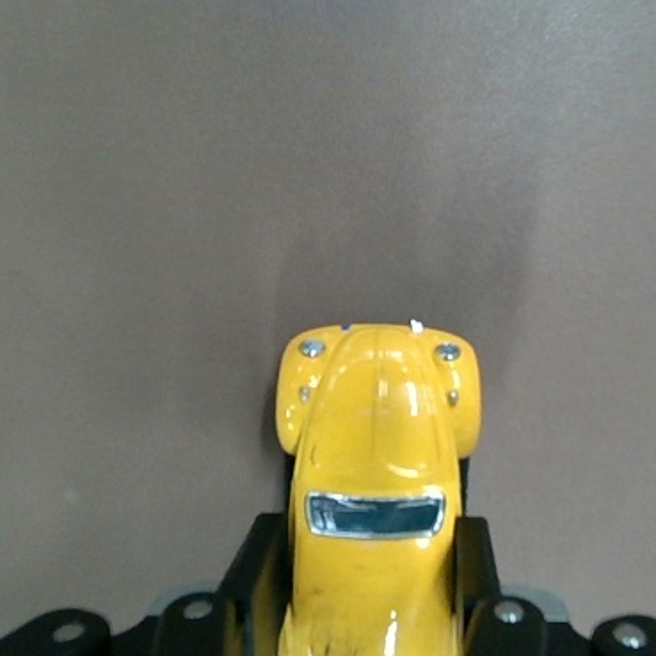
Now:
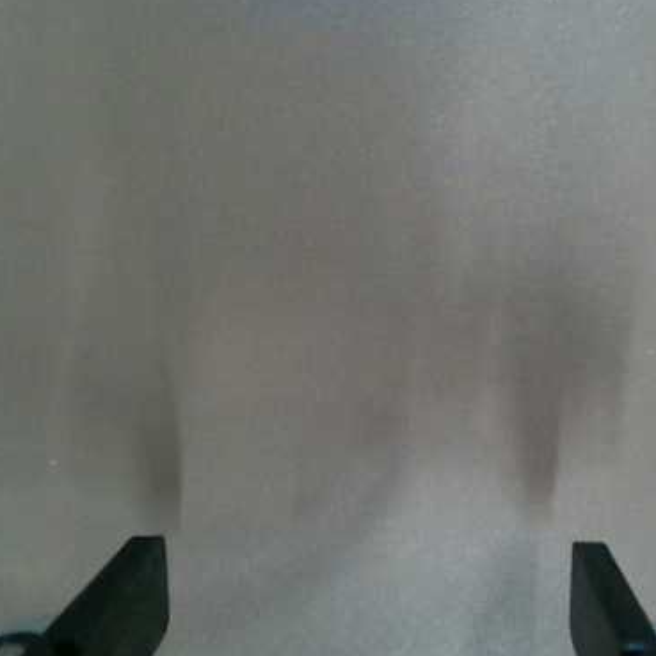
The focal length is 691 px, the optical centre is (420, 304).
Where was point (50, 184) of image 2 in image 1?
out of view
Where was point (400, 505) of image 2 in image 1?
out of view
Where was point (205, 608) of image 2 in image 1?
out of view
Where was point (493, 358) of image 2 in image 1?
out of view
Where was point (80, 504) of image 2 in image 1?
out of view
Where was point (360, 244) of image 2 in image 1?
out of view
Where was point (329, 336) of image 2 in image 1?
out of view
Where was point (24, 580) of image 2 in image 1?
out of view
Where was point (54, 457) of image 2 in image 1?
out of view
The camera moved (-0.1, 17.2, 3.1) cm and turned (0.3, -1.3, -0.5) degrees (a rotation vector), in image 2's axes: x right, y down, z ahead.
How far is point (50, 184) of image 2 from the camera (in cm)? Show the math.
In image 1: out of view, so can't triangulate
Estimated depth: about 15.5 cm
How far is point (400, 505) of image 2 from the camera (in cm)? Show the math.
In image 1: out of view, so can't triangulate
Estimated depth: about 16.4 cm
